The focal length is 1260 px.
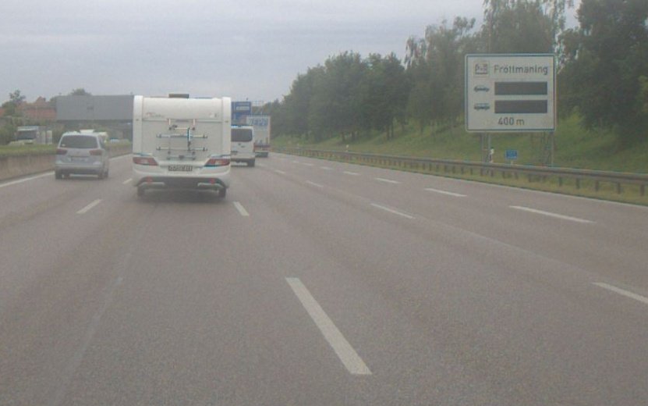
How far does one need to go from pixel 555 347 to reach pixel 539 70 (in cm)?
5380

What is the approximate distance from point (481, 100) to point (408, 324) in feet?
171

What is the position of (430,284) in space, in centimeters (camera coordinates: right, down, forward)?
(116, 85, 1406)

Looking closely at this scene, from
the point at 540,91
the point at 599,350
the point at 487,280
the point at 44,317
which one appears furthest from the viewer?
the point at 540,91

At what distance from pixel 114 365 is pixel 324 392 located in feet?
5.27

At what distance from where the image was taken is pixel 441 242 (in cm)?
1983

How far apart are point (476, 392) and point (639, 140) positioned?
219 feet

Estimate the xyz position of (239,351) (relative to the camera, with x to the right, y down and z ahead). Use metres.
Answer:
(-0.62, 1.03, 9.26)

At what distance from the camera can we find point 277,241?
63.4ft

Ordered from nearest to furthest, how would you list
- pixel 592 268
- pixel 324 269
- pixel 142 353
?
pixel 142 353
pixel 324 269
pixel 592 268

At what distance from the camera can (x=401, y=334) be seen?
10.1 meters

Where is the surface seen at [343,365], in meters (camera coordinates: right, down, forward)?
(0.13, 1.07, 8.80)

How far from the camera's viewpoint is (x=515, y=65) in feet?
204

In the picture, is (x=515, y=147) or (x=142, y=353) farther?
(x=515, y=147)

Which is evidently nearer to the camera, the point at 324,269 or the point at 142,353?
the point at 142,353

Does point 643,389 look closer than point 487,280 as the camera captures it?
Yes

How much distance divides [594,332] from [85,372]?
4.46 meters

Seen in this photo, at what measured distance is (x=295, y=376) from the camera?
27.3 ft

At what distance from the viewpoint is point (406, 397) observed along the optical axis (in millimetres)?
7827

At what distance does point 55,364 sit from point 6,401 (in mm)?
1205

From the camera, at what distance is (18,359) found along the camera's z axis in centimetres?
864

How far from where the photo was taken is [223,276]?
1432cm

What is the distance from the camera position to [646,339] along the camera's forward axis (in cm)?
1048
